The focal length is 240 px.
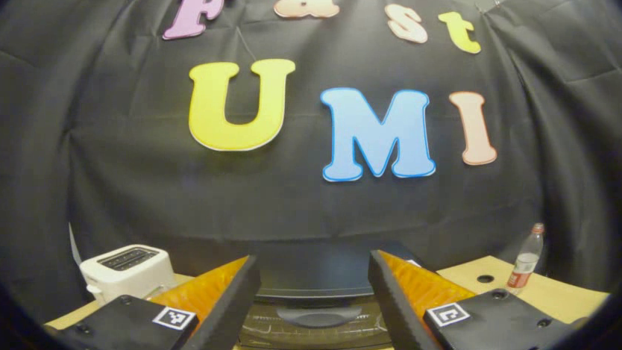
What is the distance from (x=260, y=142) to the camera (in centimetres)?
66.3

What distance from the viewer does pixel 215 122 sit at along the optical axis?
658 millimetres

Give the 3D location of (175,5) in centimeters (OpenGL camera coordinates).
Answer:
(-64.2, 87.1, -69.9)

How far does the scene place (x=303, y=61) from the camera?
28.11 inches

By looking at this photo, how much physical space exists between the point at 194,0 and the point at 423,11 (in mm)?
1116

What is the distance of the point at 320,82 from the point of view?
70.9 centimetres

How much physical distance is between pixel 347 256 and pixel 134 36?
1201 millimetres

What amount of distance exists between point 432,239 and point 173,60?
1.143 metres

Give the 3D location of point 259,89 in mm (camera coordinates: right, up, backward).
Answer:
(-162, 303, -692)

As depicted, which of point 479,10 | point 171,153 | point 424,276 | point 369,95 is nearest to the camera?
point 424,276

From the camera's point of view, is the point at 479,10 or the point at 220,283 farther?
the point at 479,10

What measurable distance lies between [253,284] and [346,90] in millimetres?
708

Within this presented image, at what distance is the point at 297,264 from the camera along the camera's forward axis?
443 millimetres

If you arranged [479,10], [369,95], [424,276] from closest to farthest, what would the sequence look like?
[424,276]
[369,95]
[479,10]

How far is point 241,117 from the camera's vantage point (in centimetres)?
67.6

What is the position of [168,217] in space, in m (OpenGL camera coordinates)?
(-0.427, -0.158, -0.623)

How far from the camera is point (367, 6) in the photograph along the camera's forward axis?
2.541 ft

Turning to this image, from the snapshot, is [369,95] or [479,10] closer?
[369,95]

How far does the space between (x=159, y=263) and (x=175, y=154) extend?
0.366 meters

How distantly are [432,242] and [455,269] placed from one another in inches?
6.09

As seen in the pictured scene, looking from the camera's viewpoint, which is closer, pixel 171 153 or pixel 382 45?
pixel 171 153

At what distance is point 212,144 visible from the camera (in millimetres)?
647

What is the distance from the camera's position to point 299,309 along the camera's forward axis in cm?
29.6
